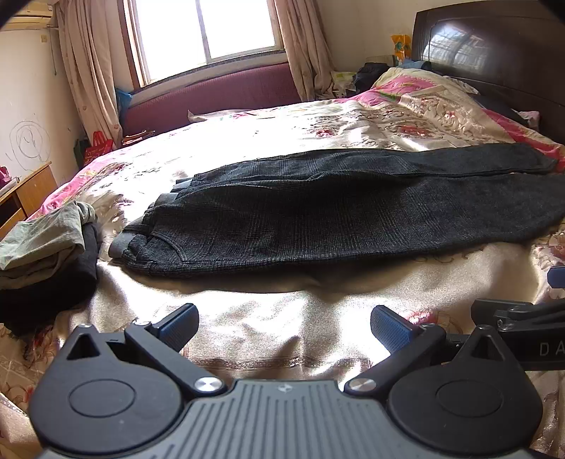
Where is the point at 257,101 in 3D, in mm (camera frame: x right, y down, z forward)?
(-213, -1189, 1955)

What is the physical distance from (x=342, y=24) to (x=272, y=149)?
2001mm

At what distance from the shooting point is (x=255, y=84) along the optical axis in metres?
1.891

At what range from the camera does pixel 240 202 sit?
0.316m

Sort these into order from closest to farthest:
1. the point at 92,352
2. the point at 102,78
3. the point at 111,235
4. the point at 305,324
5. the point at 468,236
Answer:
1. the point at 92,352
2. the point at 305,324
3. the point at 468,236
4. the point at 111,235
5. the point at 102,78

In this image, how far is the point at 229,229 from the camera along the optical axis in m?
0.298

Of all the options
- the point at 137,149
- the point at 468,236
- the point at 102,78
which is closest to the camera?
the point at 468,236

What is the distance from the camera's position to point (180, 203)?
1.060ft

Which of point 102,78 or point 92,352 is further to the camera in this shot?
point 102,78

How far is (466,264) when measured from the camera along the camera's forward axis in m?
0.211

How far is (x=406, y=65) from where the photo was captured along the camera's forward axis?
1.060m

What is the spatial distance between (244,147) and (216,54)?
2027 millimetres

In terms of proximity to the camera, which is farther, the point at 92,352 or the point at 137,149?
the point at 137,149

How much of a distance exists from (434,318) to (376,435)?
0.152 meters

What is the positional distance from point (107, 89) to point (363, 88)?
211.8 cm

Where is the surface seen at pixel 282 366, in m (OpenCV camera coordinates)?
(-0.001, 0.076, 0.153)

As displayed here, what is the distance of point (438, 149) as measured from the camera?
0.481m

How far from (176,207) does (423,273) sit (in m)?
0.295

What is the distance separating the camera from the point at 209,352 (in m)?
0.161

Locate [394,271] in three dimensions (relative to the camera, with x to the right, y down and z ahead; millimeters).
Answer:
(102, 25, 226)

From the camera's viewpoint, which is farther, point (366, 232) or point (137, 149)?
point (137, 149)

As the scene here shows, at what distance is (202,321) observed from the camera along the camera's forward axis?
186mm

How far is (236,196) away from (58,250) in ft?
0.774
